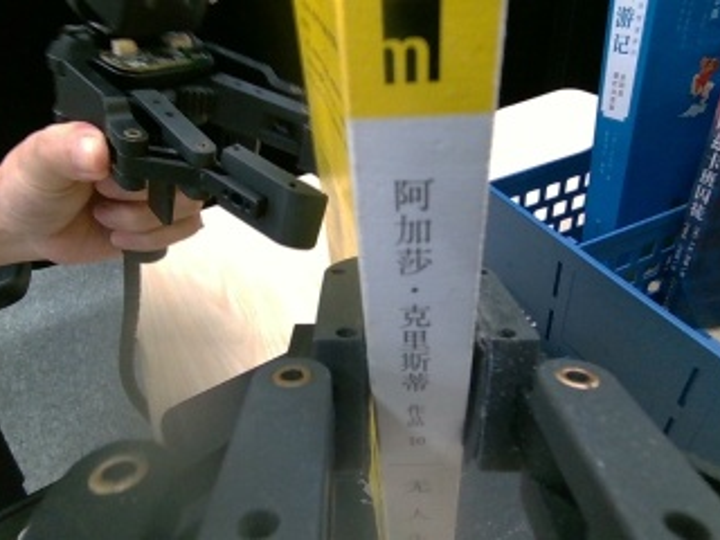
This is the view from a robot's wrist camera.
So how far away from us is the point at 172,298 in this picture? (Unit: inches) Approximately 16.2 inches.
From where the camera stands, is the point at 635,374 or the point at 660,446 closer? The point at 660,446 is closest.
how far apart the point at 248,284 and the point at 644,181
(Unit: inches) 11.8 inches or so.
